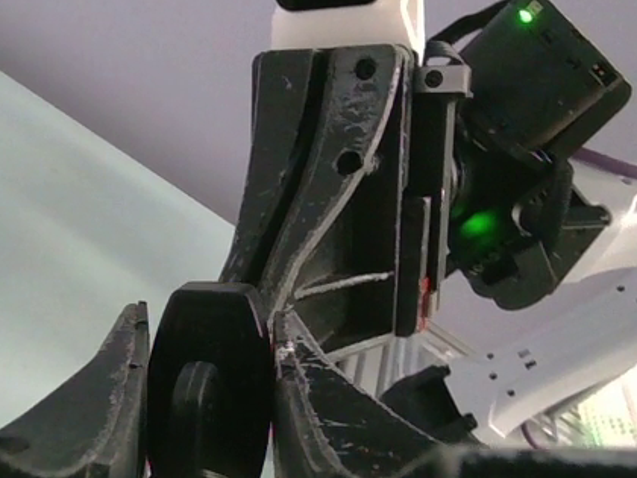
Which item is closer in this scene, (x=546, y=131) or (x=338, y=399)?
(x=338, y=399)

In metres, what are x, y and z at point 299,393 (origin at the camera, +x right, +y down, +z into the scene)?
(-0.003, 0.022, 0.095)

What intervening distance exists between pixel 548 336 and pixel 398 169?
365mm

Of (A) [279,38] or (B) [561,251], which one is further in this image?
(B) [561,251]

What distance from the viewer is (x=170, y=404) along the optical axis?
4.50 inches

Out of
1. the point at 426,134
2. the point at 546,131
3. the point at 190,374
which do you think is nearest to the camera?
the point at 190,374

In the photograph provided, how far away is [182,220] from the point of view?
0.74 meters

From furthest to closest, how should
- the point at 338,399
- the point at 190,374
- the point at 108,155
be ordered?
the point at 108,155 > the point at 190,374 > the point at 338,399

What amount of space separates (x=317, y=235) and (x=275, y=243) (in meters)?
0.01

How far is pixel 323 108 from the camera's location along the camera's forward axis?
0.22m

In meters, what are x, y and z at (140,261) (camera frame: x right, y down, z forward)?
(-0.185, 0.024, 0.658)

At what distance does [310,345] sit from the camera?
119mm

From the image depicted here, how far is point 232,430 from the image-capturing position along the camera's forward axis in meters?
0.12

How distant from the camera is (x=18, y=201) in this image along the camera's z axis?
61.4 cm

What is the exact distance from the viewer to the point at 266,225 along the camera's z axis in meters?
0.20

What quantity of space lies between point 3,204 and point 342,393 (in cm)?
59.3

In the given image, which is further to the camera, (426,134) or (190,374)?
(426,134)

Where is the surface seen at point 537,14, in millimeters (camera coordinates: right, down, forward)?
(87, -91, 278)

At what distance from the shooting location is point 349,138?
0.21 meters

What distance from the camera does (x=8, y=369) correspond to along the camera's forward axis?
48.8 cm

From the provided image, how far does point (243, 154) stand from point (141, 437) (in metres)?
0.75

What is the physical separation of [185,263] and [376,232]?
50.4cm

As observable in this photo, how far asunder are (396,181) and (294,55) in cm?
5.7
